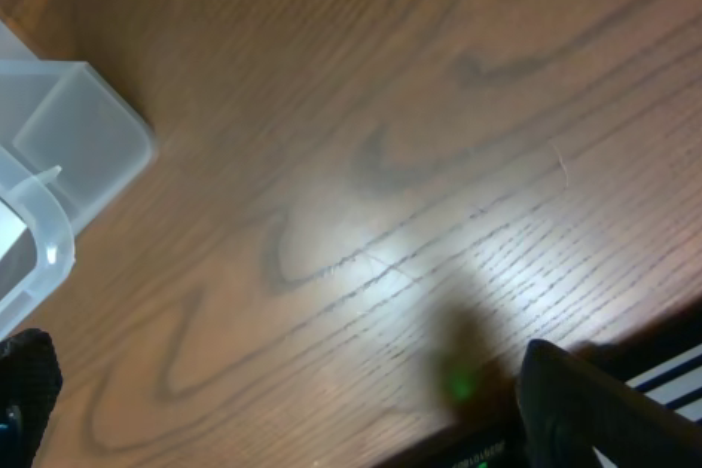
Q1. How far ahead along the tool axis is the container at (23,113) from the TCP, in meters?
A1. Roughly 0.219 meters.

Q2. Is the container at (23,113) left or right of the gripper, and by how much, in meters?
A2. Left: 0.161 meters.

